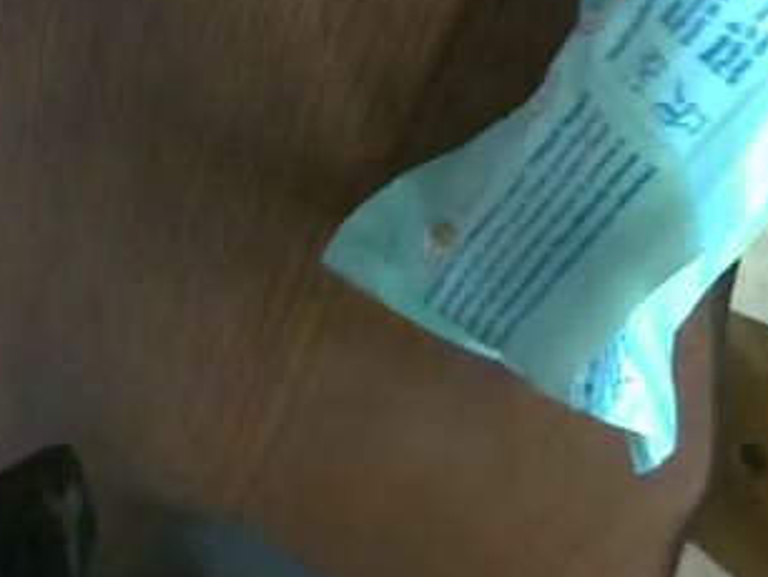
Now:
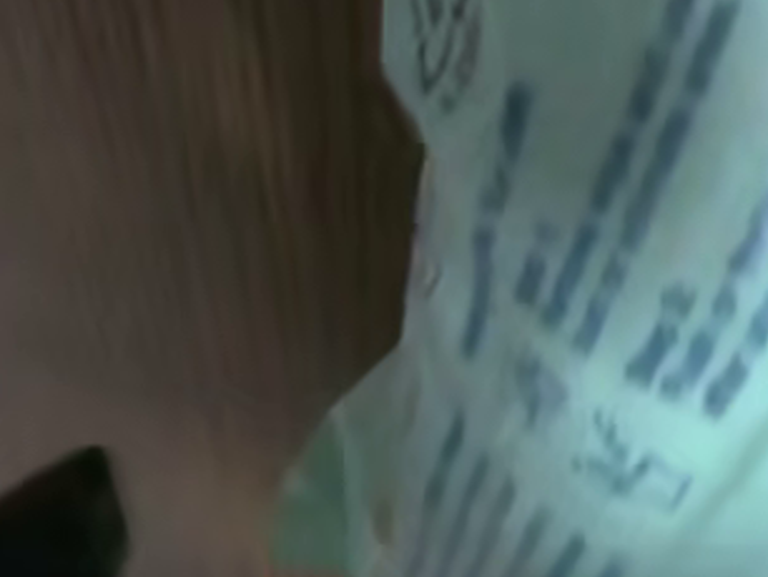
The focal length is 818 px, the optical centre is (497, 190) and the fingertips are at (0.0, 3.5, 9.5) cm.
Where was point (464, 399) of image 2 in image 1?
[594, 85]
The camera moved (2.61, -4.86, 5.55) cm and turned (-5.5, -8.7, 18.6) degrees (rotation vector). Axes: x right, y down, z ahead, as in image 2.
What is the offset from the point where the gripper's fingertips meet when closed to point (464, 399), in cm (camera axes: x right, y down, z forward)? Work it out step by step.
In image 1: (594, 85)
Lens distortion: small
Without the rotation = (594, 85) rotated by (5.5, 8.7, -18.6) degrees = (670, -46)
Shift in y = -46 - 399 = -445 px
Pixels from centre = -46 - 190 = -236 px
Depth = (focal length × move down - pixels from centre × move ahead) / shift = (818 × (-4.86) - (-236) × 5.55) / (-445) = (-3975.48 - (-1309.8)) / (-445) = -2665.68 / (-445) = 6.0 cm
Right of the camera = (x - centre x) × depth / focal length = (464 - 497) × 6.0 / 818 = -0.2 cm
Down from the camera = (y - centre y) × depth / focal length = (399 - 190) × 6.0 / 818 = 1.5 cm
Offset = (right, down, depth) - fingertips = (-0.2, 1.5, 6.0) - (0.0, 3.5, 9.5) = (-0.2, -2.0, -3.5) cm
Between the fingers? no
